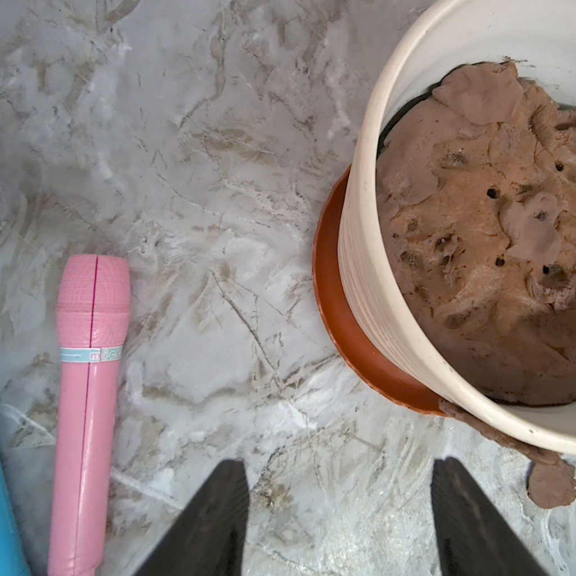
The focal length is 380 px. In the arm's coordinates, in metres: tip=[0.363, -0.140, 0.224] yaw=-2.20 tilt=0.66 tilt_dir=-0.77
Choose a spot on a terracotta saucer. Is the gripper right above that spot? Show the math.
Terracotta saucer: at (367, 361)
Going straight down, the gripper lands at: (316, 382)
Error right in the image ≈ 0.038 m
Error up in the image ≈ 0.015 m
Image right, in the arm's axes = (cos(yaw), sin(yaw)) = (cos(-2.20), sin(-2.20)) = (-0.589, -0.808)
Image up, in the arm's axes = (-sin(yaw), cos(yaw)) = (0.808, -0.589)
Move = error right × image right + error up × image up = 0.038 × (-0.589, -0.808) + 0.015 × (0.808, -0.589) = (-0.010, -0.040) m
New position = tip + move = (0.363, -0.140) + (-0.010, -0.040) = (0.353, -0.180) m
Distance to move = √((-0.010)² + (-0.040)²) = 0.041 m
Lined up (within 0.02 m)? 0.041 ≥ 0.02, so no
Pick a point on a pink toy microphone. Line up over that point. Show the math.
Pink toy microphone: at (94, 289)
Going straight down, the gripper lands at: (316, 382)
Error right in the image ≈ -0.153 m
Error up in the image ≈ 0.064 m
Image right, in the arm's axes = (cos(yaw), sin(yaw)) = (cos(-2.20), sin(-2.20)) = (-0.589, -0.808)
Image up, in the arm's axes = (-sin(yaw), cos(yaw)) = (0.808, -0.589)
Move = error right × image right + error up × image up = -0.153 × (-0.589, -0.808) + 0.064 × (0.808, -0.589) = (0.142, 0.086) m
New position = tip + move = (0.363, -0.140) + (0.142, 0.086) = (0.505, -0.054) m
Distance to move = √(0.142² + 0.086²) = 0.166 m
Already lined up (within 0.02 m)? 0.166 ≥ 0.02, so no
